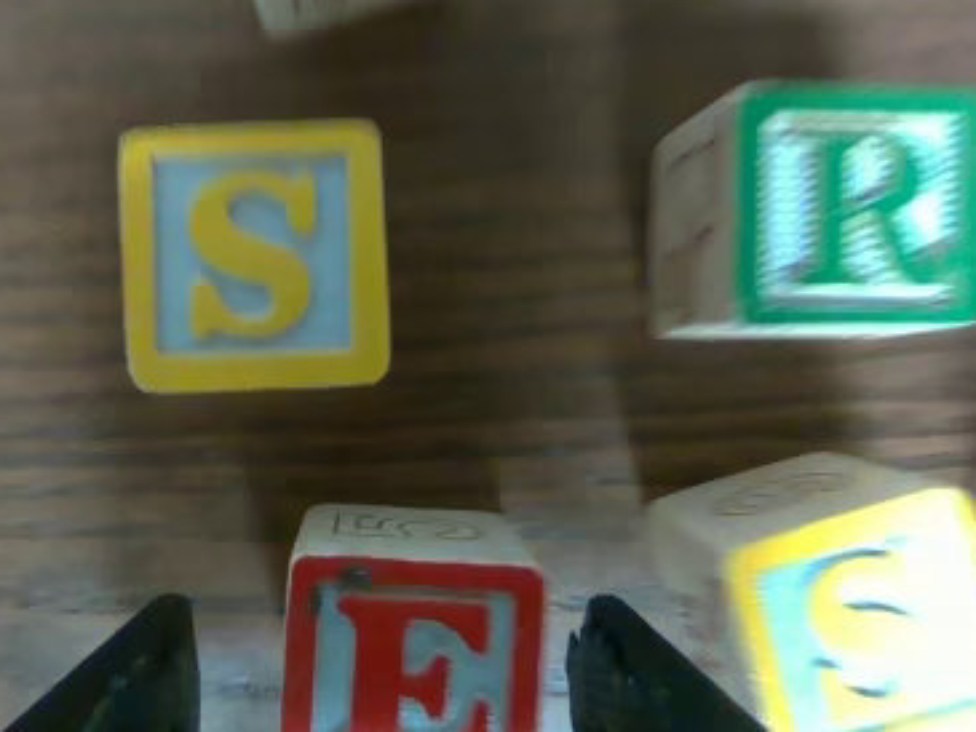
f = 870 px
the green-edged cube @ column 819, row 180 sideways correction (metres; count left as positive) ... -0.052
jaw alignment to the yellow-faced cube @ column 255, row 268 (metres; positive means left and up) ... (0.013, 0.036)
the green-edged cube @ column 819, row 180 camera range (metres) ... 0.101
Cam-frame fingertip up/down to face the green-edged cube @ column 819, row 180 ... up
